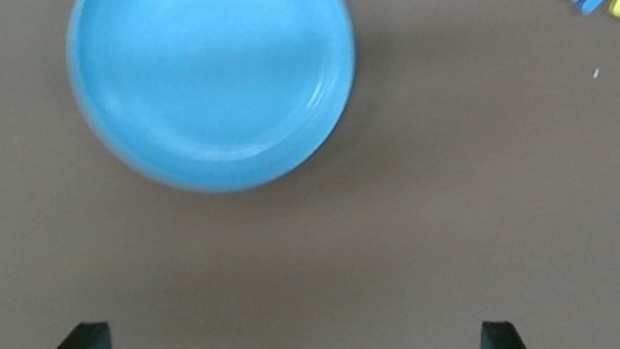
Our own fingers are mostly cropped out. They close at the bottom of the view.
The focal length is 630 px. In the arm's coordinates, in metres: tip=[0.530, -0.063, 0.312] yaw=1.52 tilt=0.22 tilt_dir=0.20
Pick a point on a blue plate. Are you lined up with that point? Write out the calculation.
Blue plate: at (212, 39)
Where the gripper would land: (298, 56)
Offset right in the picture ≈ -0.063 m
Offset up in the picture ≈ 0.015 m
Picture right, in the arm's axes = (cos(yaw), sin(yaw)) = (cos(1.52), sin(1.52)) = (0.051, 0.999)
Picture up, in the arm's axes = (-sin(yaw), cos(yaw)) = (-0.999, 0.051)
Move = offset right * picture right + offset up * picture up = -0.063 * (0.051, 0.999) + 0.015 * (-0.999, 0.051) = (-0.018, -0.062) m
Target = tip + move = (0.530, -0.063) + (-0.018, -0.062) = (0.512, -0.125) m
Length of the move = sqrt((-0.018)^2 + (-0.062)^2) = 0.065 m
Lined up (within 0.02 m)? 0.065 >= 0.02, so no
